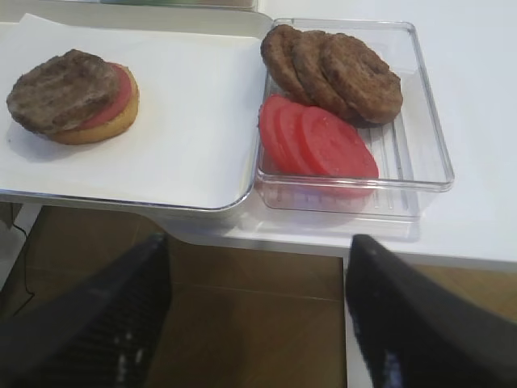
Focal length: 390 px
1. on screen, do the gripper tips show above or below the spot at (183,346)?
above
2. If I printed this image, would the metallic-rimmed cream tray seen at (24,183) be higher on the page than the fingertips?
yes
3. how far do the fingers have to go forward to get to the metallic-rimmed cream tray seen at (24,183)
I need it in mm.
roughly 198 mm
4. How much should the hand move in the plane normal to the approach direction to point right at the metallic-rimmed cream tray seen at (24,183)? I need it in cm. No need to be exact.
left by 19 cm, down by 5 cm
